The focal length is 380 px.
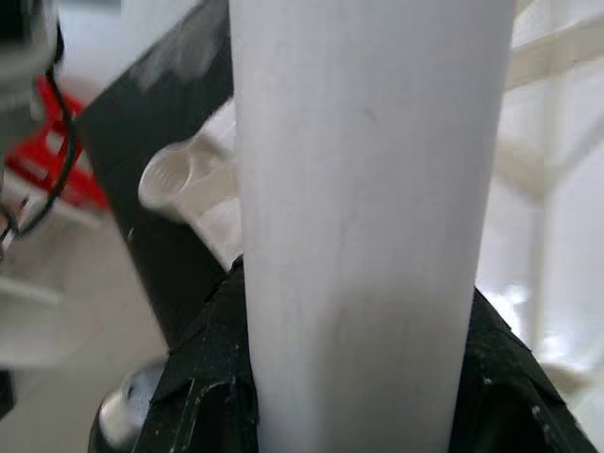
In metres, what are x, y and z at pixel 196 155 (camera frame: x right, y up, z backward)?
(-0.099, 0.067, -0.354)

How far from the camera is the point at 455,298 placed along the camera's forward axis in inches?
2.17

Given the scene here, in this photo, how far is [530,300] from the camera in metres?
0.196

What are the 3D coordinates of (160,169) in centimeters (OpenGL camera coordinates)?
(-13.5, 5.5, -35.9)

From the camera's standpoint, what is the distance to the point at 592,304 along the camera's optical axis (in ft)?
0.613

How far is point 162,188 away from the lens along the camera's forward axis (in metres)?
0.353

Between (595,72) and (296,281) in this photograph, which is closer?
(296,281)

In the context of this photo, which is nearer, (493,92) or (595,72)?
(493,92)

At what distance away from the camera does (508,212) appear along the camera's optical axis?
221mm

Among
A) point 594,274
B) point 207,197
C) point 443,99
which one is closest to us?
point 443,99

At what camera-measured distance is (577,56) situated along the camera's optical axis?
0.244 m

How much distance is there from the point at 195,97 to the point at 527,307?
1.177ft

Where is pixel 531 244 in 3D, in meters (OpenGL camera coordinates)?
(0.126, -0.010, -0.205)

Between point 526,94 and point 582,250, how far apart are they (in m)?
0.112

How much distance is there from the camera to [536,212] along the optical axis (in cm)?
21.0

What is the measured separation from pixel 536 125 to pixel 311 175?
9.33 inches

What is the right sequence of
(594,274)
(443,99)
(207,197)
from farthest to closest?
1. (207,197)
2. (594,274)
3. (443,99)

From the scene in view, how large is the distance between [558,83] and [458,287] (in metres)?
0.250

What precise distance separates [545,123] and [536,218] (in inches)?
2.52

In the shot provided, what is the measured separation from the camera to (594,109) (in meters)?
0.228

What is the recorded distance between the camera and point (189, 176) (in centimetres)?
34.5

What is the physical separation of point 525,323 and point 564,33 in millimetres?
195

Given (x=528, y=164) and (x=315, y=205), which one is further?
(x=528, y=164)
